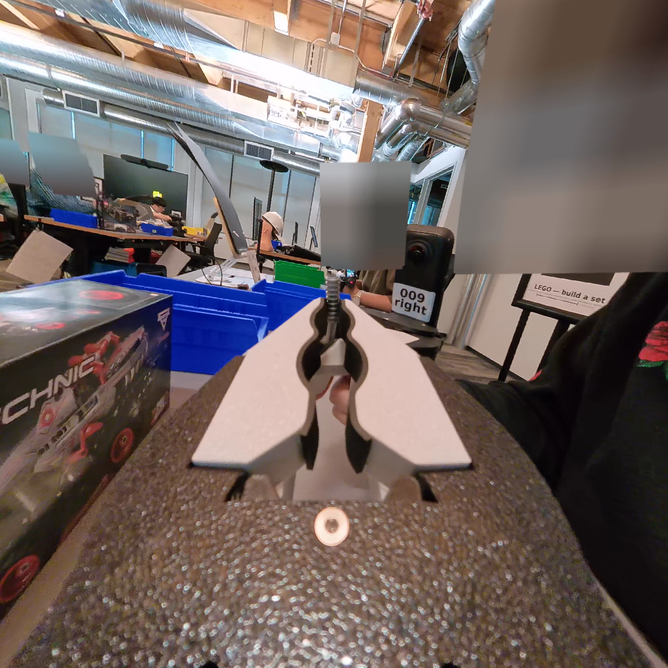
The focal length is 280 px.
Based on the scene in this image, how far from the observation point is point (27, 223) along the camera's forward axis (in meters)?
2.52

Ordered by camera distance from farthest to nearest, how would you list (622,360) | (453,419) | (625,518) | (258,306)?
(258,306)
(622,360)
(625,518)
(453,419)

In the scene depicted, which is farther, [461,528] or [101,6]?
[101,6]

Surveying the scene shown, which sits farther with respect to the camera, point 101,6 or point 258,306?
point 101,6

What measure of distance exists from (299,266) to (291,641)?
5.360 feet

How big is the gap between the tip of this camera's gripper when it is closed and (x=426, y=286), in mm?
129

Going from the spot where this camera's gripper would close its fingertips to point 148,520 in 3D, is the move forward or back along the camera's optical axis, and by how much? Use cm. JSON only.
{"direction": "back", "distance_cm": 9.9}

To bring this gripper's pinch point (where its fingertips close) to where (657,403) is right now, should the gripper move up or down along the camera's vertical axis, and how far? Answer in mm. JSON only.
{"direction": "down", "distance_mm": 76}

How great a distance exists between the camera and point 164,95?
4536 millimetres

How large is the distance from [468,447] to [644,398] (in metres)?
0.31

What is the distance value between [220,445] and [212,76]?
243.29 inches

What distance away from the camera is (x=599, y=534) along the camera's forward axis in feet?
0.84

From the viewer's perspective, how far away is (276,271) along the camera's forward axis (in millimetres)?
1573

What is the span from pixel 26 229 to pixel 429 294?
382.8cm

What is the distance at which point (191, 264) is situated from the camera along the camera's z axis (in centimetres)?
431.4

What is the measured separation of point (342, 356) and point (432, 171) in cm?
533.7

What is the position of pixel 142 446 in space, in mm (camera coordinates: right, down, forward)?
(-189, 111, 278)

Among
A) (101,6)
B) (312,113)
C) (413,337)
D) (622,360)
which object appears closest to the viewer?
(413,337)

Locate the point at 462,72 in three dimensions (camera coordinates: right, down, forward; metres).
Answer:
(1.450, -2.952, 3.169)

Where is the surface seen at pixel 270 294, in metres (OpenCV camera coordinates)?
(-0.154, -0.095, 0.684)

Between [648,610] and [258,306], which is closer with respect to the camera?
[648,610]

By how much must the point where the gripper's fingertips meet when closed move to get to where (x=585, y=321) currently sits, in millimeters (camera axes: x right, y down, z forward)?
(319, -1, 202)

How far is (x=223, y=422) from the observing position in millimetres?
73

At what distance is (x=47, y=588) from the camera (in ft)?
0.54

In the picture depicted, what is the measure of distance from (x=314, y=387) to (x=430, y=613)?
0.568 ft

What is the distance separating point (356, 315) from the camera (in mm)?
121

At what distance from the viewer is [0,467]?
134 mm
